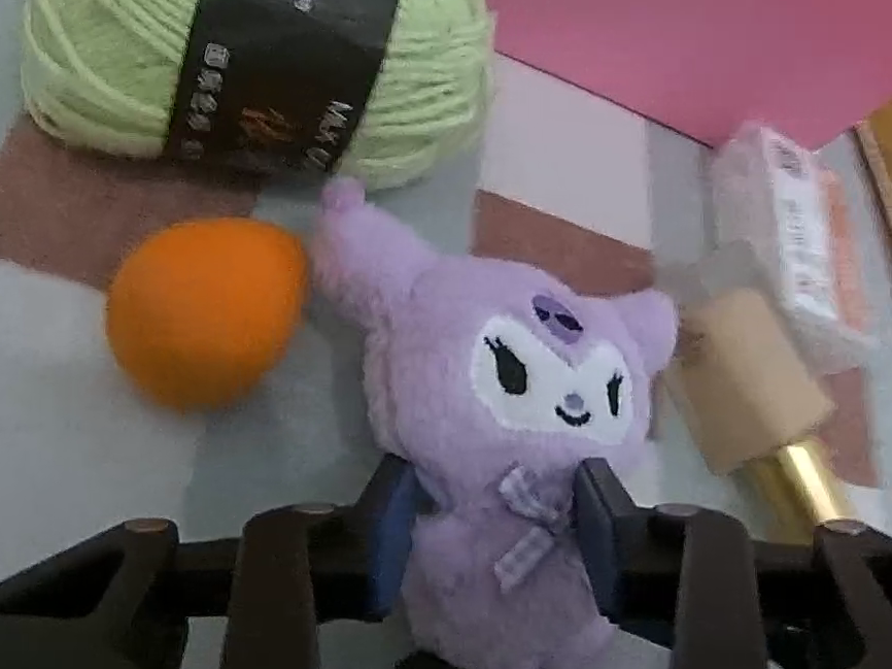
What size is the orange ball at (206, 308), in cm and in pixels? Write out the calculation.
Physical size ≈ 4.0 cm
Endpoints: (200, 220), (215, 409)
Size in the image = √((215 - 200)² + (409 - 220)²) = 190 px
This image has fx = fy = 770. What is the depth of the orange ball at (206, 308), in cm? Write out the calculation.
Distance from the camera = focal length · physical size / size in the image = 770 · 4.0 / 190 = 16.2 cm
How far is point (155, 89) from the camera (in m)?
0.149
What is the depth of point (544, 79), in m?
0.276
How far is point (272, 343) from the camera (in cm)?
16.0
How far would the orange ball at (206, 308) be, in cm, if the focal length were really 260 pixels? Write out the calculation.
Distance from the camera = focal length · physical size / size in the image = 260 · 4.0 / 190 = 5.5 cm
